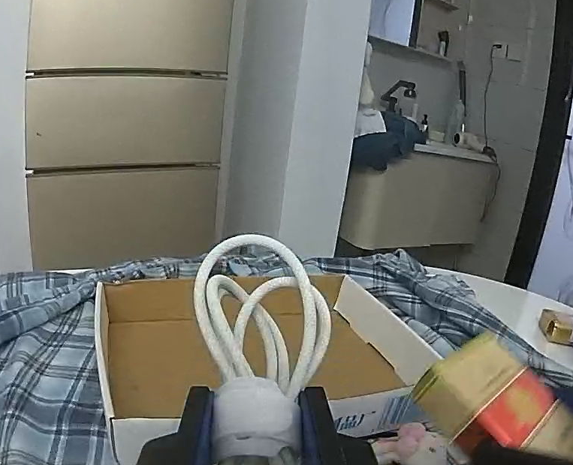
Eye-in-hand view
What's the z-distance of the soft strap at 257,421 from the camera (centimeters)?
10.6 centimeters

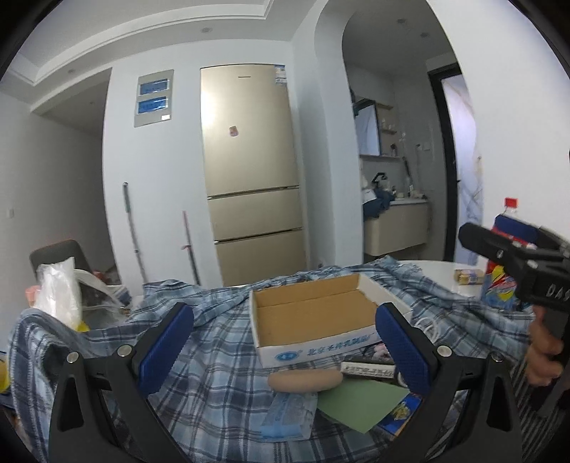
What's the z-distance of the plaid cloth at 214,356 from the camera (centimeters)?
28.1 centimeters

